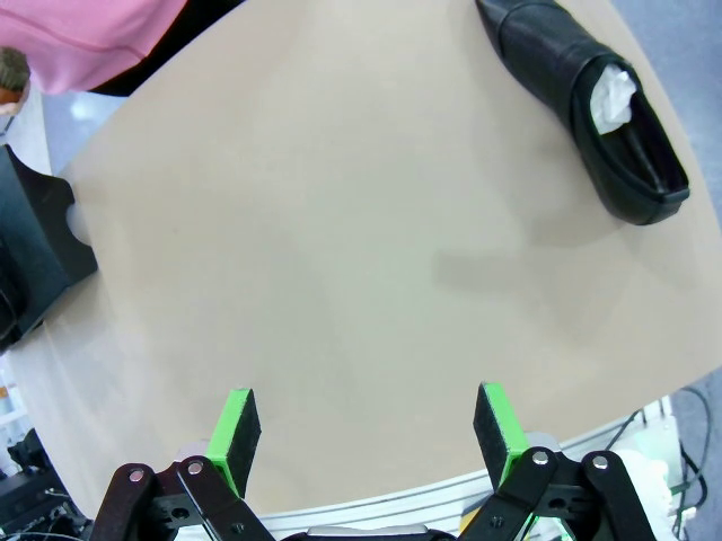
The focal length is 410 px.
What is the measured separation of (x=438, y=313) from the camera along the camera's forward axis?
38.6cm

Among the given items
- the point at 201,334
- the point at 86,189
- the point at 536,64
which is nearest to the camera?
the point at 536,64

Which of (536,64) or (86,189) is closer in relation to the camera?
(536,64)

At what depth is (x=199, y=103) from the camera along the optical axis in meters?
0.429

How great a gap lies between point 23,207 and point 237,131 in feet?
1.123

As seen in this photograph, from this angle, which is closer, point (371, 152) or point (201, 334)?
point (371, 152)

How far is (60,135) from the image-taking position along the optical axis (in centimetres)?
171.9

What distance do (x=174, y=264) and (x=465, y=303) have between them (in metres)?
0.342

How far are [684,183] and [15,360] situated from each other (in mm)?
1098

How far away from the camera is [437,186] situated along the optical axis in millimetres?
370

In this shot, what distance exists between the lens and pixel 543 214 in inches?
13.64

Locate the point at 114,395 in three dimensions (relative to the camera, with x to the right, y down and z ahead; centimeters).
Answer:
(-38.3, 18.0, 53.8)

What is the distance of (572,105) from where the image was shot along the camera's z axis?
0.259 meters

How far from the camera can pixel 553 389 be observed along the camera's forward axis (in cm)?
36.3

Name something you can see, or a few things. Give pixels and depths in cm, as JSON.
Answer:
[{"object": "shoe", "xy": [598, 107], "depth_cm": 25.0}]

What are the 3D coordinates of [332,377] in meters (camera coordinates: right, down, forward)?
(-0.031, 0.104, 0.426)

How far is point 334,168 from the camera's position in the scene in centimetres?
39.5

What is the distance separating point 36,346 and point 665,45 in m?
1.869
